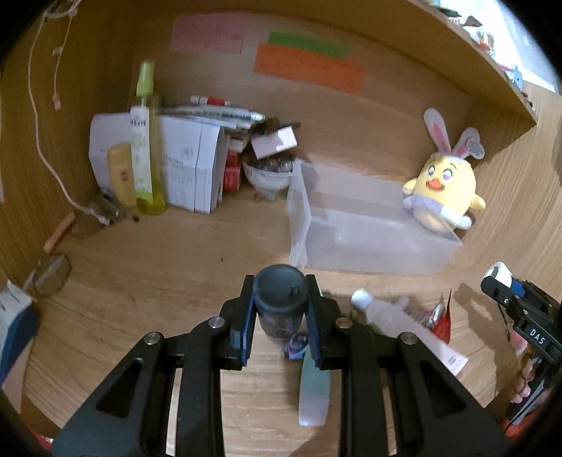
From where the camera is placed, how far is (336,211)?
0.391 meters

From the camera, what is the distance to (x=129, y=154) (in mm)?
227

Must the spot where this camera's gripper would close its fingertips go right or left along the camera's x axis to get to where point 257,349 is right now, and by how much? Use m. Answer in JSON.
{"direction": "left", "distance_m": 0.020}

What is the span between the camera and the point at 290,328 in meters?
0.106

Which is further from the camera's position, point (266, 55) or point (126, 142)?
point (266, 55)

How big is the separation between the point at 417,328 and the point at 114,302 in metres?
0.295

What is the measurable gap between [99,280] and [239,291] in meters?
0.168

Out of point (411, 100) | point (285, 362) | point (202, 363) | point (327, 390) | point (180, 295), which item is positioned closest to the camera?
point (202, 363)

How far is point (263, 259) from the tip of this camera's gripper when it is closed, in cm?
13.3

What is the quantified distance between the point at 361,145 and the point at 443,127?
0.216 m

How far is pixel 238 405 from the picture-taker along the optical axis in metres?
0.124

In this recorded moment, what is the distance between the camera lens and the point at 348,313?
0.216 m

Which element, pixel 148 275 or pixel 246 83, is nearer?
pixel 148 275

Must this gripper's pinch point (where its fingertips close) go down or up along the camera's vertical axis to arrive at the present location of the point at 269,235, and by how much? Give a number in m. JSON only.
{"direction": "up", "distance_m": 0.024}

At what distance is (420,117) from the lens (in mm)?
369

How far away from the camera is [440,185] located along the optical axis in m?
0.347

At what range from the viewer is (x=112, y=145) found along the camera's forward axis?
0.225m

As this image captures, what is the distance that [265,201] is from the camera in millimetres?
370

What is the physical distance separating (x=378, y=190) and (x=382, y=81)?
23.4cm

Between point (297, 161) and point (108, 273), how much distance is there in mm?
310

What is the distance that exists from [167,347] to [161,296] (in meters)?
0.151

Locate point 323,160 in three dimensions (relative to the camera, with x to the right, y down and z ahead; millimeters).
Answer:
(91, -143, 438)

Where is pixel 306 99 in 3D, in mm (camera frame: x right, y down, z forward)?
(50, -246, 361)

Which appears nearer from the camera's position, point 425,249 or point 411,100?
point 425,249

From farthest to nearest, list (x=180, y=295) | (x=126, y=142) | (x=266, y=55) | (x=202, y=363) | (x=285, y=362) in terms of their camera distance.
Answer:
1. (x=266, y=55)
2. (x=126, y=142)
3. (x=180, y=295)
4. (x=285, y=362)
5. (x=202, y=363)

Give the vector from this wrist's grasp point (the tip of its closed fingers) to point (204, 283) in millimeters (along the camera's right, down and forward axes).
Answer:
(-81, 25, 86)

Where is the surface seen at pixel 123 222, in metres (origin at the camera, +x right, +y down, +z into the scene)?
(-0.232, -0.007, 0.256)
